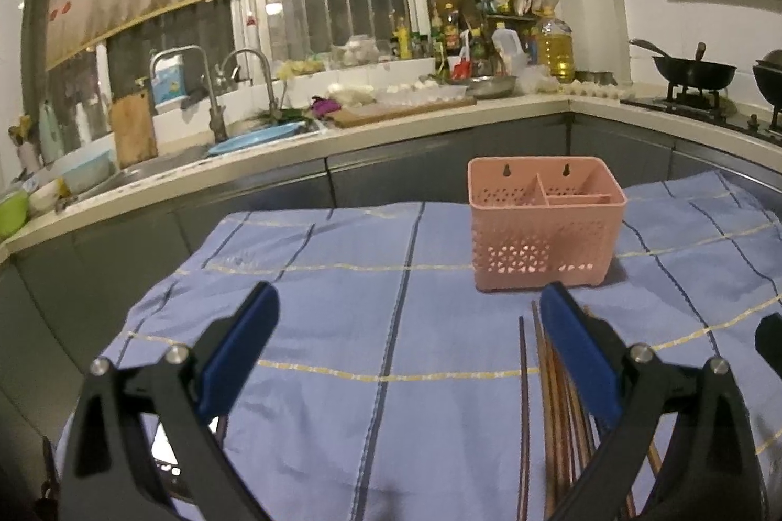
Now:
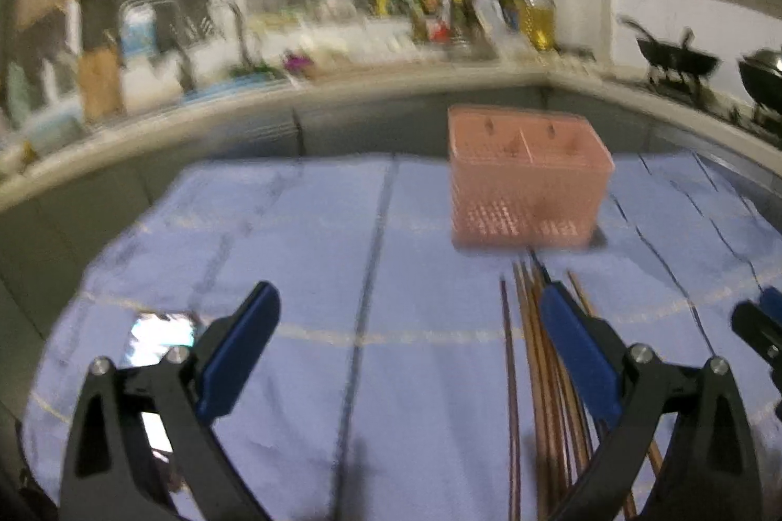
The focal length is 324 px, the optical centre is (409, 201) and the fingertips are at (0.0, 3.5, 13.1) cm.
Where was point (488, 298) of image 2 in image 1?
[507, 336]
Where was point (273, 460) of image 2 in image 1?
[303, 482]
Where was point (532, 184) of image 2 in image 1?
[549, 224]
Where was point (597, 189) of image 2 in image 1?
[612, 224]
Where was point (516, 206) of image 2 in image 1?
[534, 246]
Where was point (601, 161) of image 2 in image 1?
[614, 196]
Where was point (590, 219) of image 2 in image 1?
[606, 253]
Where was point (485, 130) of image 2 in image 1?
[503, 175]
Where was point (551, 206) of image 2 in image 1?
[568, 243]
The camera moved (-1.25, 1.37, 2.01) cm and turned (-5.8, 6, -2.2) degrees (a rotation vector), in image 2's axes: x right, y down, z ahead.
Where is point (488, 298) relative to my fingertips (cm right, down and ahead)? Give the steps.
Match in image 1: (507, 336)
Lens distortion: too large to triangulate
Depth ≈ 27.2 cm
Right of the camera ≈ 7.0 cm
Down from the camera ≈ 8.6 cm
Offset = (right, down, depth) - fingertips = (7.0, 8.6, 27.2) - (0.0, 3.5, 13.1) = (7.0, 5.1, 14.1) cm
Between the fingers? no
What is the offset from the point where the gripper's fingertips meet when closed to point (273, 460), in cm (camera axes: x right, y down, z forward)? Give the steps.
Match in image 1: (303, 482)
Lens distortion: too large to triangulate
Depth ≈ 14.3 cm
Right of the camera ≈ -8.7 cm
Down from the camera ≈ 16.6 cm
Offset = (right, down, depth) - fingertips = (-8.7, 16.6, 14.3) - (0.0, 3.5, 13.1) = (-8.7, 13.1, 1.2) cm
Between the fingers? no
